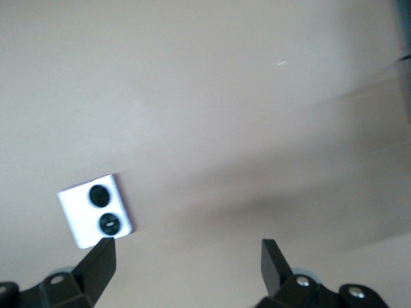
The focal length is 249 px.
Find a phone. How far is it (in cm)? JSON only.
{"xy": [95, 208], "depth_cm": 34.2}
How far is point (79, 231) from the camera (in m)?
0.347
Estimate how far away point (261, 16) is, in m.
0.332
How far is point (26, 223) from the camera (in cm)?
34.8
